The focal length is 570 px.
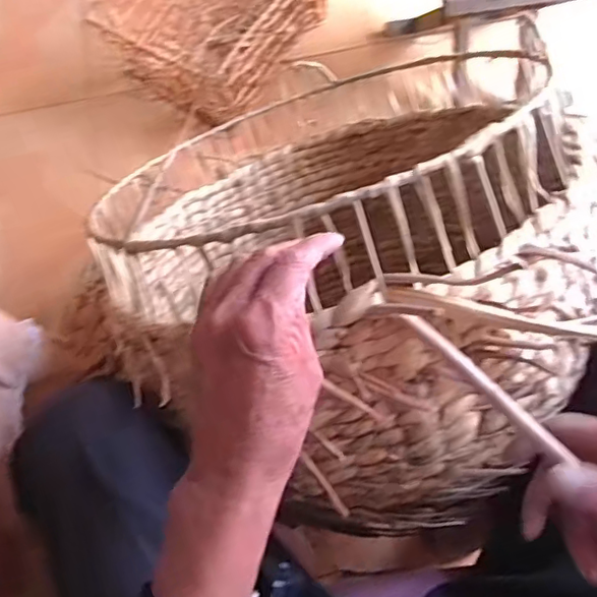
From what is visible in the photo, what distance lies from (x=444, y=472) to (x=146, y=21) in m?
1.037

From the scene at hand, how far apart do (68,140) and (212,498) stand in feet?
3.155

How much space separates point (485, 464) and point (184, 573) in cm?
28.5

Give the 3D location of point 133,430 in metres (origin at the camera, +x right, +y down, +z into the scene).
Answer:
(-0.138, 0.110, 0.478)

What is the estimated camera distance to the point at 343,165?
88.5 centimetres

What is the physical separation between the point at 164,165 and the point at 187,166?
0.040 meters

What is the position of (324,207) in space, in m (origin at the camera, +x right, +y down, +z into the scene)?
(0.018, -0.064, 0.403)

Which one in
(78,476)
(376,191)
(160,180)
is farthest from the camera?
(160,180)

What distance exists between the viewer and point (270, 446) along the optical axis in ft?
1.028

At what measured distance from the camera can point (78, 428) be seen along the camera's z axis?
45.9 cm

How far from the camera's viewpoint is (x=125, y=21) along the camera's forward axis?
106.7cm

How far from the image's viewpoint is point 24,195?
106.8cm

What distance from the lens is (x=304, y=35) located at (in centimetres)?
118.9

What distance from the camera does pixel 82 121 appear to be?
108.8 centimetres

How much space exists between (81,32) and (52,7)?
2.85 inches

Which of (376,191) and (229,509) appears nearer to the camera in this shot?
(229,509)

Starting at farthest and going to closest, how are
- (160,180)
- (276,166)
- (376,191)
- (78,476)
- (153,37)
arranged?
(153,37) > (276,166) > (160,180) > (78,476) > (376,191)

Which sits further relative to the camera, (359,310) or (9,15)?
(9,15)

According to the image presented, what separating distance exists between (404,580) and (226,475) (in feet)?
1.149

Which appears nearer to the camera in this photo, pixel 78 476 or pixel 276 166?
pixel 78 476

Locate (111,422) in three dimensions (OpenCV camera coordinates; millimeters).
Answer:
(-155, 102, 472)

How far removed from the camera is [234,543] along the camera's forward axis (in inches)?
12.16

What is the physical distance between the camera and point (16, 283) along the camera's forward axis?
3.303 feet
